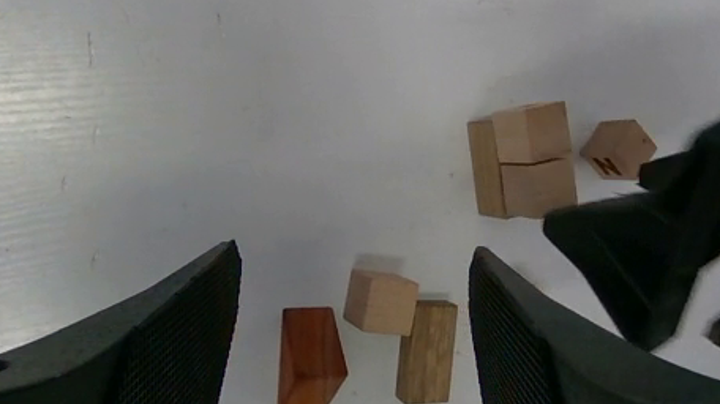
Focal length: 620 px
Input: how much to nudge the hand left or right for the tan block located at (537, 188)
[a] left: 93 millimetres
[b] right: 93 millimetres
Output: b
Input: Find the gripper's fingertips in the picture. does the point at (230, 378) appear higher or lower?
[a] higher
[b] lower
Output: b
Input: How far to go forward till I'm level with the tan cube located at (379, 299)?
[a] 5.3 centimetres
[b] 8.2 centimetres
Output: b
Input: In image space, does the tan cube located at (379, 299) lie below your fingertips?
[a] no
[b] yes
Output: b
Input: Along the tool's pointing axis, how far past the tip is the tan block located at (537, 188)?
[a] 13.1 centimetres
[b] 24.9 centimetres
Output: a
